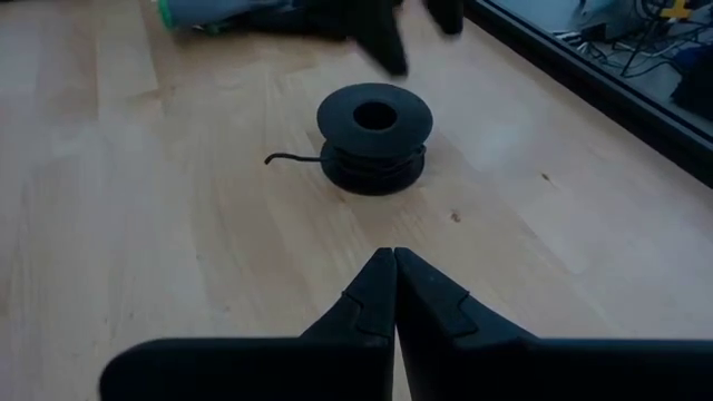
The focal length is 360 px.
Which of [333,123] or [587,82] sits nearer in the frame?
[333,123]

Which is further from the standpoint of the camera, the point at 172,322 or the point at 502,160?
the point at 502,160

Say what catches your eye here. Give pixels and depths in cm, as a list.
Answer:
- small black round spool [373, 140]: 20.5 cm

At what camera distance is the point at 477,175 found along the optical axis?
0.746 ft

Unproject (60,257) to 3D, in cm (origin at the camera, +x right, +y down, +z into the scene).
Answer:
(-15.7, 2.9, 18.7)

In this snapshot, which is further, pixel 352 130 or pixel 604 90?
pixel 604 90

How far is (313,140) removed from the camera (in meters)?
0.246

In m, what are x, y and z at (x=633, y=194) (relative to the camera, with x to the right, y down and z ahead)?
(0.166, -0.005, 0.218)

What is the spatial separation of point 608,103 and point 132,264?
0.336 meters

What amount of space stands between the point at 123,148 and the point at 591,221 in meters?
0.296

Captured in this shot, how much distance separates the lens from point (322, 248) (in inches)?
7.55

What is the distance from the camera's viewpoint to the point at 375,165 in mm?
205

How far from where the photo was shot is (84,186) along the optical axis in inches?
8.61

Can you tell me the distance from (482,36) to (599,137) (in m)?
0.159

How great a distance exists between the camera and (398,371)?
0.497 ft

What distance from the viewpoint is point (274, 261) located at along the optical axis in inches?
7.35

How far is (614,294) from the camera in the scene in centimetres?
17.5

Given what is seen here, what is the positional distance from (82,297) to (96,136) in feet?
0.418
